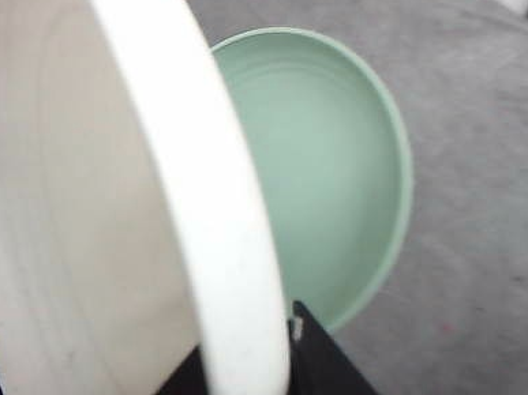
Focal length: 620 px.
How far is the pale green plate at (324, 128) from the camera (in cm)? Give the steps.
Actual size ~ 17.0 cm
Opposite edges: (290, 29), (371, 296)
Size in the image = sqrt((371 - 290)**2 + (296 - 29)**2) = 279 px
Depth = focal length * actual size / size in the image = 620 * 17.0 / 279 = 37.8 cm
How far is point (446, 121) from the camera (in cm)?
64.9
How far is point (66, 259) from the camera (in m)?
0.200
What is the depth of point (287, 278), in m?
0.393
